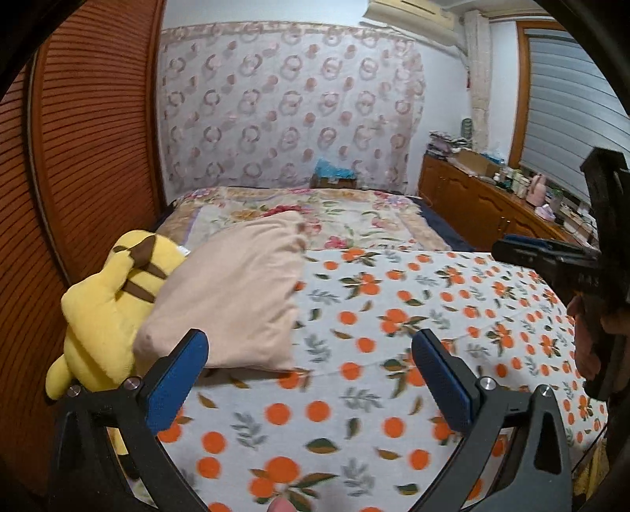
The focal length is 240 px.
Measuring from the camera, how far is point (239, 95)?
5.013 feet

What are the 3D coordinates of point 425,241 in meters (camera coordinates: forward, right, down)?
(1.001, 0.520, -0.104)

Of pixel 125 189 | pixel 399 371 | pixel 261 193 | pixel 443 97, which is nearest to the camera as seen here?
pixel 399 371

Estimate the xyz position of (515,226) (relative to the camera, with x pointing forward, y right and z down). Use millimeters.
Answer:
(1099, 1285, -239)

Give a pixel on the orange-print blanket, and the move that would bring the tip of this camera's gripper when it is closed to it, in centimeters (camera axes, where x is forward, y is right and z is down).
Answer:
(394, 315), offset (15.2, 10.4, 2.8)

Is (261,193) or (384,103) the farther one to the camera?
(384,103)

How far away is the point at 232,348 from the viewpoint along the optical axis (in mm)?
201

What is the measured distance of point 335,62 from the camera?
4.779 ft

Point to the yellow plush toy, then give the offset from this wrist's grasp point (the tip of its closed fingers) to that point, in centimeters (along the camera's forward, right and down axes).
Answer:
(106, 311), offset (16.6, -33.9, 4.4)

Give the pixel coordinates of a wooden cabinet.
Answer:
(473, 205)

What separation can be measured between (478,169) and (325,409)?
1.98 meters

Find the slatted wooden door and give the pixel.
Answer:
[83, 158]

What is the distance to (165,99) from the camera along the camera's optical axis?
1.39 m

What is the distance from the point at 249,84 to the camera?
1485mm

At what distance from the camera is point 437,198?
6.279ft

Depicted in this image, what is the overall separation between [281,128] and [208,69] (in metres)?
0.83

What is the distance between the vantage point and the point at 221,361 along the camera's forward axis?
0.19 m

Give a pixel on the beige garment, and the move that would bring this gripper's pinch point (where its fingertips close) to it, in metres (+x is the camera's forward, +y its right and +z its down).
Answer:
(232,295), offset (0.113, -0.079, -0.003)

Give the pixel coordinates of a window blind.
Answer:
(571,102)

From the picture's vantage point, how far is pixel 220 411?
175mm

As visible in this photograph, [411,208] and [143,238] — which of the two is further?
[411,208]

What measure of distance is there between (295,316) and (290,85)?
1968 mm

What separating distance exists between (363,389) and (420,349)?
5.23 inches
